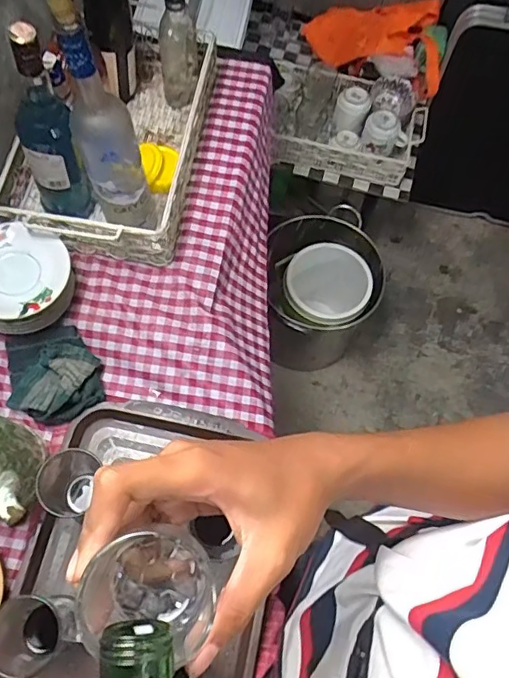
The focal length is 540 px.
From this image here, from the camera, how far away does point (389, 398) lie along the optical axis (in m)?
1.580

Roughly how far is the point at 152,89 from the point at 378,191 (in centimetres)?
67.7

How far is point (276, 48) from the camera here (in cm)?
150.9

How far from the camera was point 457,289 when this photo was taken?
5.844 ft

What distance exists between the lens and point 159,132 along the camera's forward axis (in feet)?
2.986

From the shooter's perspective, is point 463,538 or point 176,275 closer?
point 463,538

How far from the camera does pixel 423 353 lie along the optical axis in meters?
1.651

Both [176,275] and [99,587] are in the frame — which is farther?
[176,275]

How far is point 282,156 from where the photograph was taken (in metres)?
1.332

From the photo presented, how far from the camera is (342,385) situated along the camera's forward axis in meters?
1.582

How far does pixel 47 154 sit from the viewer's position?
2.303 ft

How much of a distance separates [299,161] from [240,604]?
1.245m

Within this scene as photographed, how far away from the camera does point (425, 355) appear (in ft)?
5.413

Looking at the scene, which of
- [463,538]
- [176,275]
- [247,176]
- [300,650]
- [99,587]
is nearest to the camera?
[99,587]

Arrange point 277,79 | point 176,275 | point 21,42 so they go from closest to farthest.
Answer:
point 21,42, point 176,275, point 277,79

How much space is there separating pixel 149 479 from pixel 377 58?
141.8 cm

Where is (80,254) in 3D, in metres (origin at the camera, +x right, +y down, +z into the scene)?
(-0.265, -0.128, 0.812)

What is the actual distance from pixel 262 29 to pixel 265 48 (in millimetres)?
52

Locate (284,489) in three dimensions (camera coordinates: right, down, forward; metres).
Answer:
(0.015, 0.075, 0.262)

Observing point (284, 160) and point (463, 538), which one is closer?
point (463, 538)

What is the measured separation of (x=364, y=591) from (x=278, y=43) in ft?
4.821

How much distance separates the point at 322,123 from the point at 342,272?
1.261ft

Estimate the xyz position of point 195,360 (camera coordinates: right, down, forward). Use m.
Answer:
(-0.085, 0.031, 0.765)
